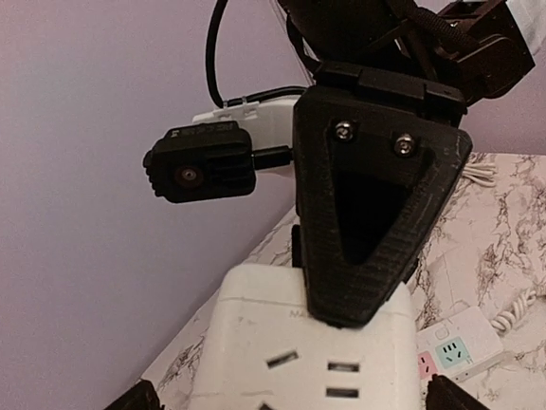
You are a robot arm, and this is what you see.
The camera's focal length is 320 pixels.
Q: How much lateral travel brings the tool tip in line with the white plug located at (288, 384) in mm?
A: 1 millimetre left.
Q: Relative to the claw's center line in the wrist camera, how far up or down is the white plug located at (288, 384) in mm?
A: 27 millimetres up.
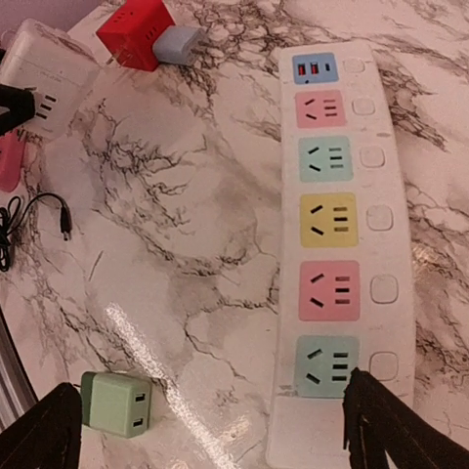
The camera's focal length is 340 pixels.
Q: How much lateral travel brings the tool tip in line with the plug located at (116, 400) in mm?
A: 58 millimetres left.
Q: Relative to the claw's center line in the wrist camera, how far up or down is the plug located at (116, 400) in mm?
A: 97 millimetres down.
